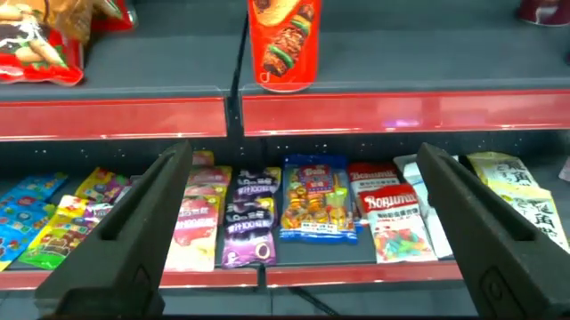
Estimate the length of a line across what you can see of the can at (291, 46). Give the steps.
Physical span ~ 5.9 cm
Edges: (252, 46), (317, 46)
Span in the image = 317 - 252 = 65 px
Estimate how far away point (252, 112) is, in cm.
29.4
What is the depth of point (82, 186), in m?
0.723
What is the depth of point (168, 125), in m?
0.298
